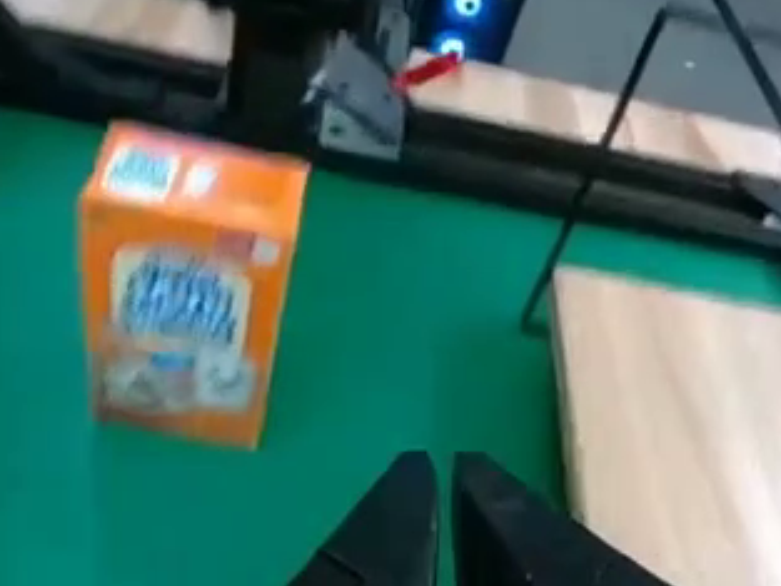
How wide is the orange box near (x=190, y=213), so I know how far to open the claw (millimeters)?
71mm

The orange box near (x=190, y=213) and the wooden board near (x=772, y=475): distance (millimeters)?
263mm

